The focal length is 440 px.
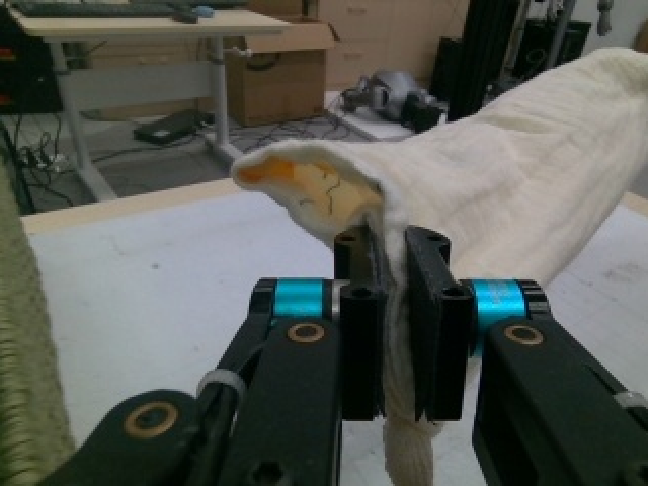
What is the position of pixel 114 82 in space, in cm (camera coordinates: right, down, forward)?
(-81.5, -62.8, 174.6)

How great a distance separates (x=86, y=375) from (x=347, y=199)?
244 mm

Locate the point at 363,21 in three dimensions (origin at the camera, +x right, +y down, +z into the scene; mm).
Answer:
(267, -1486, 2927)

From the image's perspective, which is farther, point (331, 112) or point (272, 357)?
point (331, 112)

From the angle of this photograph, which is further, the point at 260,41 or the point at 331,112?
the point at 331,112

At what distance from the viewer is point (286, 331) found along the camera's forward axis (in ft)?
0.229

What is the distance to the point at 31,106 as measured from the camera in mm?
2435

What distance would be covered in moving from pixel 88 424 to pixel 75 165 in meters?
1.846

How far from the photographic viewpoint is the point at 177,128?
7.457ft

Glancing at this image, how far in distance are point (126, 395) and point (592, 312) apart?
13.79 inches

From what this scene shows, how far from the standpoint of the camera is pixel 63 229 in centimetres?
40.6

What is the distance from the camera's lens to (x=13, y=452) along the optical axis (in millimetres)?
111

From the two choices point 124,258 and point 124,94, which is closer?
point 124,258

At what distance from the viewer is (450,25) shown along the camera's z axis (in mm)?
3284

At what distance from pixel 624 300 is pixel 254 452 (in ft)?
1.368

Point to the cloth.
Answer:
(523, 173)

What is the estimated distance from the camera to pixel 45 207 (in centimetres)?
168.4

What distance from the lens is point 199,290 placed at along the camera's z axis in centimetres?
34.8
